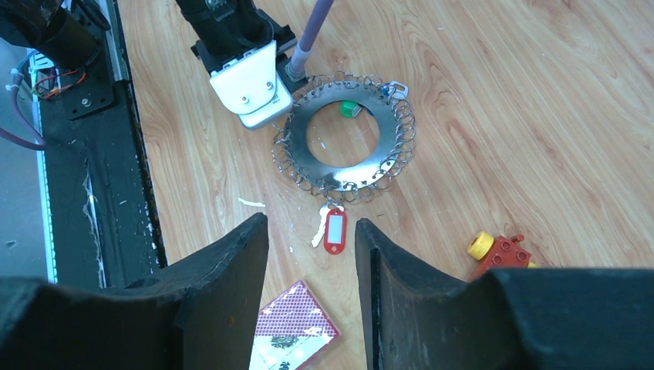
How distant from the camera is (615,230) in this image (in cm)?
33.0

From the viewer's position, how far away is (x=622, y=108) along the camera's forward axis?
36.7 cm

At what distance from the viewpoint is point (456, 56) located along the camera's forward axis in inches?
16.12

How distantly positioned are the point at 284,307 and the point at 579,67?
17.04 inches

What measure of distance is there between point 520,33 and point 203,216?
0.447 metres

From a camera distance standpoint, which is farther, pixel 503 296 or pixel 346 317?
pixel 346 317

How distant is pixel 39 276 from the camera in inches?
14.89

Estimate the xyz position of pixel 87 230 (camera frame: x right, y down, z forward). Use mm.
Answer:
(-280, 56, 389)

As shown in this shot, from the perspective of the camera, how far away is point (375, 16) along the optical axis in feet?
1.449

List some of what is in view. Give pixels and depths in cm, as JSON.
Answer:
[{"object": "red-tagged key", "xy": [335, 230], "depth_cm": 35.8}, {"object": "yellow-red toy", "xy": [497, 248], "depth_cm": 31.0}, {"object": "red-and-white card pack", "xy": [297, 327], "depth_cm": 31.4}]

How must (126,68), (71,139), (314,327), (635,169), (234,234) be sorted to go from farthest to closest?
(126,68)
(71,139)
(635,169)
(314,327)
(234,234)

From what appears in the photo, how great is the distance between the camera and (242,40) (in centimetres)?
27.7

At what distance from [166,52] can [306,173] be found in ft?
0.909

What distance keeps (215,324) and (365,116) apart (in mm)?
350

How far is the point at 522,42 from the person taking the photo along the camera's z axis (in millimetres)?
406

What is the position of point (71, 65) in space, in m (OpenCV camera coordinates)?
(-0.341, -0.160, 0.443)

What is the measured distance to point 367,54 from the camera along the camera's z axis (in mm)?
425

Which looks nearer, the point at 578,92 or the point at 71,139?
the point at 578,92
